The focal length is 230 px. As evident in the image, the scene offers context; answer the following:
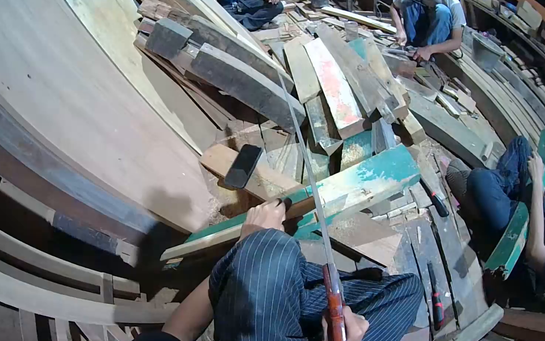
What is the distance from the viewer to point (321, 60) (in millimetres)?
975

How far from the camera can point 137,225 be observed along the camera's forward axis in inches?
25.43

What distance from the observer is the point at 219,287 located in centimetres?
32.8

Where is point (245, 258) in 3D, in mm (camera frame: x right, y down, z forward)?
(-37, 122, 298)

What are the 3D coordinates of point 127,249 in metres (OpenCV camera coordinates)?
(-0.566, 0.314, 0.721)

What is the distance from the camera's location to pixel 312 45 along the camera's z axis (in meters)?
1.11

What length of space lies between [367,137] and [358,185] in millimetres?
205

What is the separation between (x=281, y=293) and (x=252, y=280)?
0.151 ft

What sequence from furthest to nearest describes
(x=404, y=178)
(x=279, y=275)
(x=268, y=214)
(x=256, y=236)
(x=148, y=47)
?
1. (x=148, y=47)
2. (x=404, y=178)
3. (x=268, y=214)
4. (x=256, y=236)
5. (x=279, y=275)

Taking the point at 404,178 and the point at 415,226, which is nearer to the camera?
the point at 404,178

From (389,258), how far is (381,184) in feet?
0.70

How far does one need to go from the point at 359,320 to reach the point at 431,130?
89.3cm

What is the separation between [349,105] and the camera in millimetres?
700

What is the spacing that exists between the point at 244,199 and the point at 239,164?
0.13 meters

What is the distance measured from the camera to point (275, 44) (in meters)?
1.35

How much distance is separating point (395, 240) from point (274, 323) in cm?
40.8

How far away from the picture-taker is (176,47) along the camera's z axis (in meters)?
0.63

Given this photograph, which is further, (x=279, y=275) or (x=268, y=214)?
(x=268, y=214)

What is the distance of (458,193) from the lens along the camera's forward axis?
670 mm

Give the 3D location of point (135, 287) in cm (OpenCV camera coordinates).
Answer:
(-42.7, 37.1, 55.1)

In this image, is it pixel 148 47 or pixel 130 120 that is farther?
pixel 148 47

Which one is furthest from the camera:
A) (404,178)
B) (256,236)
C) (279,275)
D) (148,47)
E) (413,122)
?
(413,122)

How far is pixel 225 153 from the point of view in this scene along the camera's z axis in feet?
2.71
